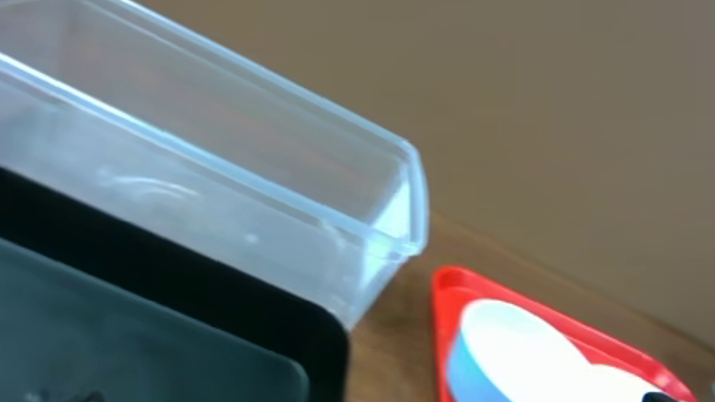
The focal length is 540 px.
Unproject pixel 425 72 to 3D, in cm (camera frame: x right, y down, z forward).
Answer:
(7.1, -13.2, 56.3)

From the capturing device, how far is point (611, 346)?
1.717 ft

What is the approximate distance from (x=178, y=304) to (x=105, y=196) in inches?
2.95

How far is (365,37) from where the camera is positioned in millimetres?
553

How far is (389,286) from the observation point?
1.485 feet

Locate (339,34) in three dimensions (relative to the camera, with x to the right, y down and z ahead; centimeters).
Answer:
(-1.8, -16.8, 55.5)

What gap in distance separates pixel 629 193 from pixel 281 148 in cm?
39.7

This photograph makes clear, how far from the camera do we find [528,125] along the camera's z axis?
0.576 metres

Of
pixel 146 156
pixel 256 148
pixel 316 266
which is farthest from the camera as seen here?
pixel 256 148

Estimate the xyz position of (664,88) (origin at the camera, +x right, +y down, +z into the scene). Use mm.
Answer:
(316, -115, 545)

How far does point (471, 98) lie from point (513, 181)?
0.109 metres

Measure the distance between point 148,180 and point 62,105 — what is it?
56 mm

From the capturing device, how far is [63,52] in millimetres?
448

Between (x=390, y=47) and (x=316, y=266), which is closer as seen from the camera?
(x=316, y=266)

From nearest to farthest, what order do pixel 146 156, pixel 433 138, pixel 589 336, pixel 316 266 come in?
pixel 146 156, pixel 316 266, pixel 589 336, pixel 433 138

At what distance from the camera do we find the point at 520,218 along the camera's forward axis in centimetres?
62.7

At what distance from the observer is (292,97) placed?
0.454 meters

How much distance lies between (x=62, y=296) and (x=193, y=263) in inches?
2.77

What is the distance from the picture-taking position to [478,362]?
13.13 inches

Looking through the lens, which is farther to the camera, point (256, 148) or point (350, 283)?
point (256, 148)

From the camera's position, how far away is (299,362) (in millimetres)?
326

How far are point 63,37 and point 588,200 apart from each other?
1.772ft

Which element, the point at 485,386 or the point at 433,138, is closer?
the point at 485,386
